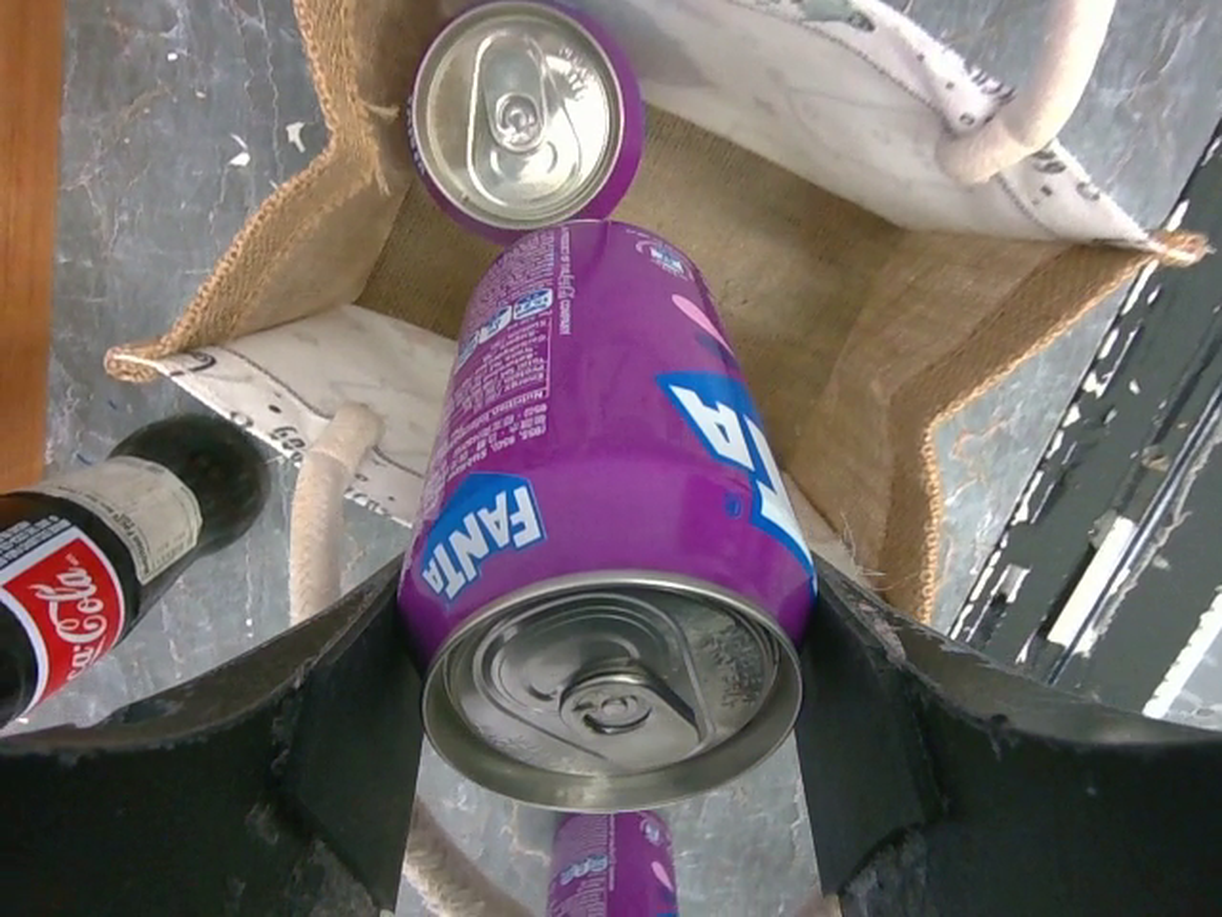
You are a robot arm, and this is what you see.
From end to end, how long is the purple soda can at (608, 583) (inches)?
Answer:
close to 4.5 in
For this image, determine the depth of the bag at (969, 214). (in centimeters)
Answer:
About 20.4 cm from the camera.
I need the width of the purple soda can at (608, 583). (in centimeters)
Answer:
Probably around 5.8 cm.
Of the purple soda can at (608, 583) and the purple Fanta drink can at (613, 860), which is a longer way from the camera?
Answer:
The purple Fanta drink can is the more distant one.
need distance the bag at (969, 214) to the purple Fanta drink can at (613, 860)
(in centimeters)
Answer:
Somewhere around 31.7 cm.
